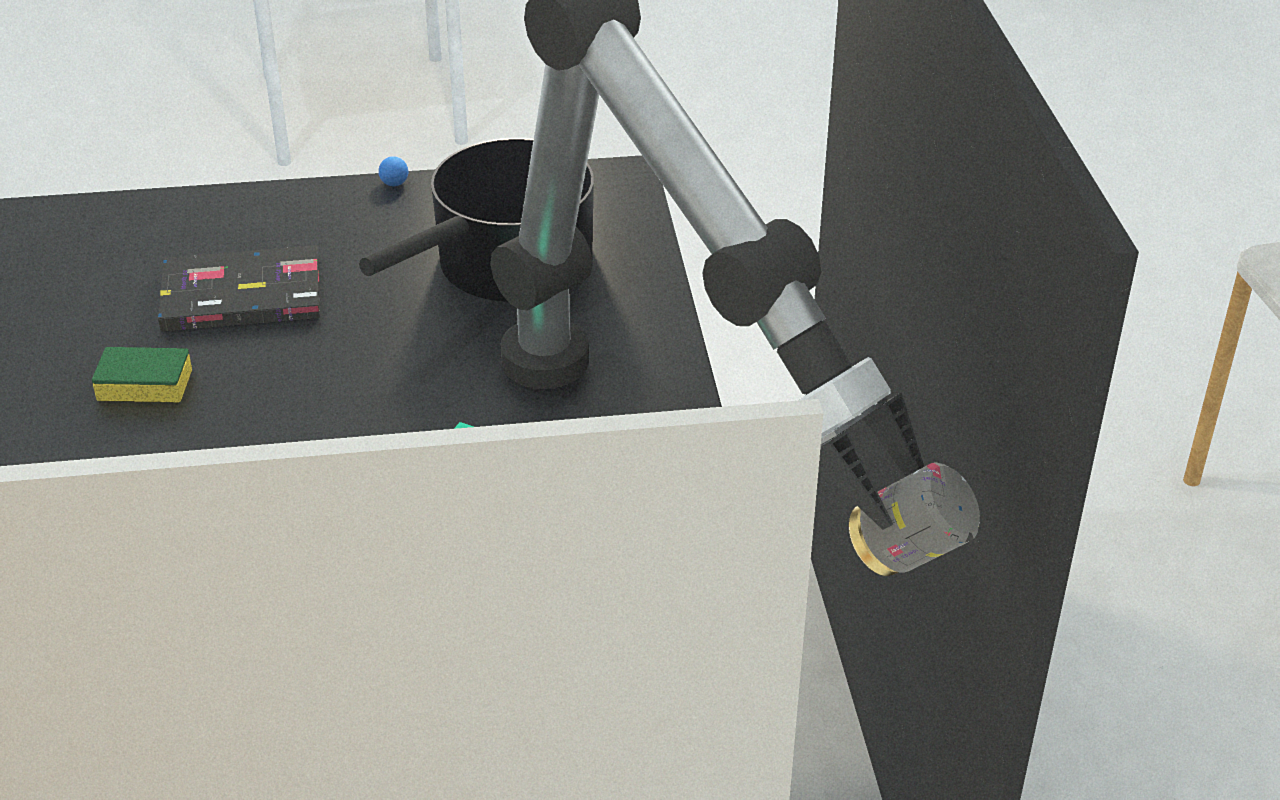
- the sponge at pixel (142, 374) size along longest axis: 11cm
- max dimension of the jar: 12cm
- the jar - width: 8cm
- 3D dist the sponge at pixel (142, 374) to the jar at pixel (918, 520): 91cm
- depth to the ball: 237cm
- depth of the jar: 167cm
